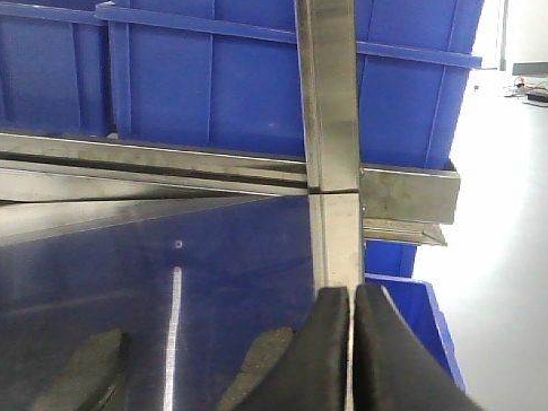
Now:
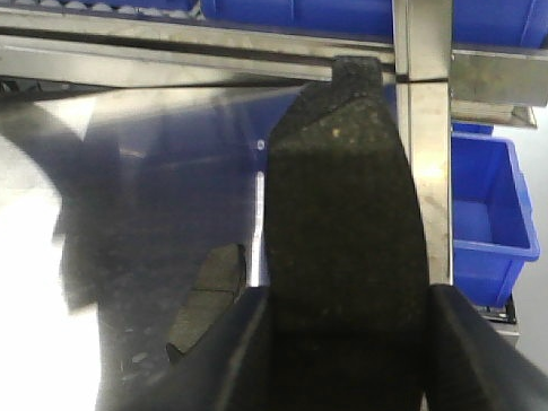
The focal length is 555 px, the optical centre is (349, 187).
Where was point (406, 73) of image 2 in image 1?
[318, 186]
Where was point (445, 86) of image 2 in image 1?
[356, 196]
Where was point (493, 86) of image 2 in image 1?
[402, 203]
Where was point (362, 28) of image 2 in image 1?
[276, 151]
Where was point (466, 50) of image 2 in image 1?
[374, 168]
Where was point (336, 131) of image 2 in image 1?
moved
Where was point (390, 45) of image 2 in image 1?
[302, 162]
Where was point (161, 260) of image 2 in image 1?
[27, 353]
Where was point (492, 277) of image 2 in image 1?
out of view
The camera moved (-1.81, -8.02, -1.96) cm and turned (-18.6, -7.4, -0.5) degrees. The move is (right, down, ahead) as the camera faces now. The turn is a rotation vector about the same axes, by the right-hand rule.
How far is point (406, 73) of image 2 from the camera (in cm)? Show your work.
Match in image 1: (318, 186)
Lens distortion: small
With the camera's turn undone = (318, 186) rotated by (18.6, 7.4, 0.5) degrees = (392, -1)
Parallax in y = -1 − 73 = -74 px
Pixels from centre = -1 − 187 = -188 px
Depth = (focal length × move down − pixels from centre × move ahead) ÷ parallax = (555 × (-8.02) − (-188) × (-1.96)) ÷ (-74) = (-4451.1 − 368.48) ÷ (-74) = -4819.58 ÷ (-74) = 65.1 cm
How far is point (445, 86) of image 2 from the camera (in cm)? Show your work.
Match in image 1: (356, 196)
Lens distortion: small
With the camera's turn undone = (356, 196) rotated by (18.6, 7.4, 0.5) degrees = (432, 9)
Parallax in y = 9 − 86 = -77 px
Pixels from centre = 9 − 187 = -178 px
Depth = (focal length × move down − pixels from centre × move ahead) ÷ parallax = (555 × (-8.02) − (-178) × (-1.96)) ÷ (-77) = (-4451.1 − 348.88) ÷ (-77) = -4799.98 ÷ (-77) = 62.3 cm
